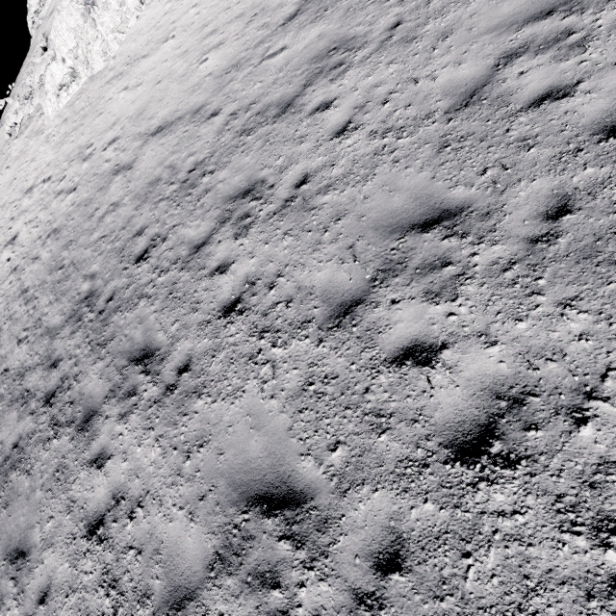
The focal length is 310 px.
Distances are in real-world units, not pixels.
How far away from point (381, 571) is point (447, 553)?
64 cm

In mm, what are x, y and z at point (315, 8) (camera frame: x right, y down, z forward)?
(200, -8305, 8531)

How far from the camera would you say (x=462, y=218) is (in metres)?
4.07

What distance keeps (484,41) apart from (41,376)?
12413 millimetres

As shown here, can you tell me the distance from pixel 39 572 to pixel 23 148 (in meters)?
23.8

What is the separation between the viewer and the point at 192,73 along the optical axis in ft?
36.0

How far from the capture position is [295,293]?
4.91 meters

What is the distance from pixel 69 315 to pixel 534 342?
1088 cm

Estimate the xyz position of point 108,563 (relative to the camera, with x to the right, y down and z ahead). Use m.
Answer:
(-2.93, 3.74, 4.51)

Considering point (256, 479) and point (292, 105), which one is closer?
point (256, 479)

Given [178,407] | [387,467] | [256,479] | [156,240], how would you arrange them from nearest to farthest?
[387,467]
[256,479]
[178,407]
[156,240]

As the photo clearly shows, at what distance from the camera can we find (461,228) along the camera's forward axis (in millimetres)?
4016

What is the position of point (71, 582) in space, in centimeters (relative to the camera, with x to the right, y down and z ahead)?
(-362, 421, 472)

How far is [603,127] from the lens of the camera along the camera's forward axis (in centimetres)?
372

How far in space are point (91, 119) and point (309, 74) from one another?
13169 millimetres

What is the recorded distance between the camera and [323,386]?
4.01m

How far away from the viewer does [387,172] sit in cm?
509

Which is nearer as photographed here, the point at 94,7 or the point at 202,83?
the point at 202,83

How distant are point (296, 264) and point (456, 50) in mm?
4777

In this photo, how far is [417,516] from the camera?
294 centimetres

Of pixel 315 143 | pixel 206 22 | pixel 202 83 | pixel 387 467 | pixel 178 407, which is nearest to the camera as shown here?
pixel 387 467

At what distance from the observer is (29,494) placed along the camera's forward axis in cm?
634

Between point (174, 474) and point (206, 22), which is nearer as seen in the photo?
point (174, 474)
